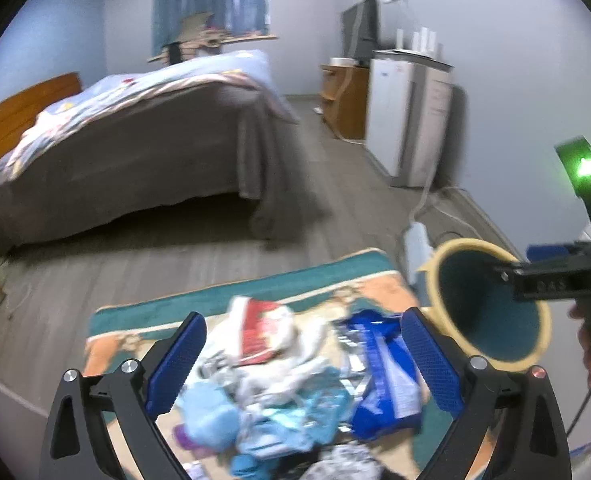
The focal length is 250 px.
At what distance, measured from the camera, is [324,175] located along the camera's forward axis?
3.638 feet

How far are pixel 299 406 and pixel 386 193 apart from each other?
0.955 m

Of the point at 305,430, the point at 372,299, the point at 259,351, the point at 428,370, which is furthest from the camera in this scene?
the point at 372,299

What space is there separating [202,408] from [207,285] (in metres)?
0.500

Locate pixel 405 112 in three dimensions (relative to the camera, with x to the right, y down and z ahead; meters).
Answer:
(0.429, -0.506, 0.811)

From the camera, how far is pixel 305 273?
0.358 meters

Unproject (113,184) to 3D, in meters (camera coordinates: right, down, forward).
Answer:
(-0.624, -0.192, 0.660)

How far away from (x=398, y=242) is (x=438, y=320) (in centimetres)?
53.3

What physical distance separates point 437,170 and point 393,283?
3.213ft

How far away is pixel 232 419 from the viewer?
0.172 m

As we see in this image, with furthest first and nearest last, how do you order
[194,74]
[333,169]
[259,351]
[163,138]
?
[333,169]
[163,138]
[194,74]
[259,351]

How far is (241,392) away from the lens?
218 mm

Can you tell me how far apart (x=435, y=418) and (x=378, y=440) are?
0.070m

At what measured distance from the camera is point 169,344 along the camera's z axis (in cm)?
7.9

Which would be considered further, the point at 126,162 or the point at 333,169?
the point at 333,169

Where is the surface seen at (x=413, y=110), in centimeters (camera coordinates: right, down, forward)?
(46.0, -51.5, 79.9)

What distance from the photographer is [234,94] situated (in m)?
0.572

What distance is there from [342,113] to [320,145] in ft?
0.874

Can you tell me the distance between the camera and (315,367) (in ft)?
0.778

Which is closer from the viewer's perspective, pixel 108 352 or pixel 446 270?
pixel 108 352

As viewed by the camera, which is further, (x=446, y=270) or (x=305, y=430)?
(x=446, y=270)

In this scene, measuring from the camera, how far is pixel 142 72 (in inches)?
85.70

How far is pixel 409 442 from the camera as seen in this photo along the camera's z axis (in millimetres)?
175
